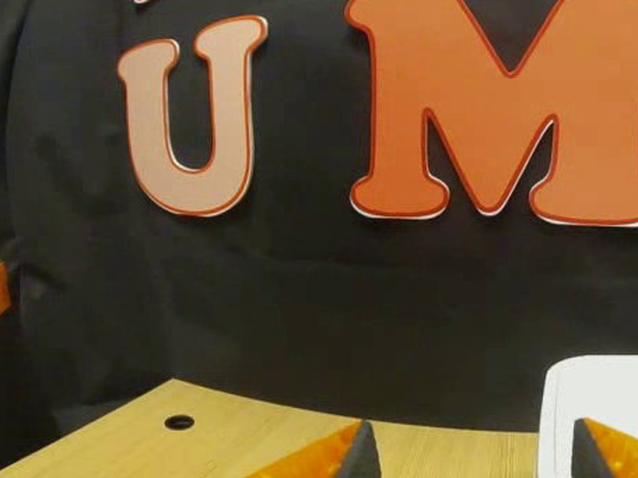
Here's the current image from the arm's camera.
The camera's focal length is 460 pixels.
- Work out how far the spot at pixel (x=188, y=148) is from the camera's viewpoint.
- 64.7cm from the camera.
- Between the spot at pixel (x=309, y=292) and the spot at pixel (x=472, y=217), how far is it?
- ~25.4cm
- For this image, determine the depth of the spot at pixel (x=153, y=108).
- 64.2cm or so.
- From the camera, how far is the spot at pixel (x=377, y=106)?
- 51.0cm or so.
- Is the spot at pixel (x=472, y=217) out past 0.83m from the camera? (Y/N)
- N.
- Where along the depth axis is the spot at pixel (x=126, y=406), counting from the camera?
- Its depth is about 70.7cm.
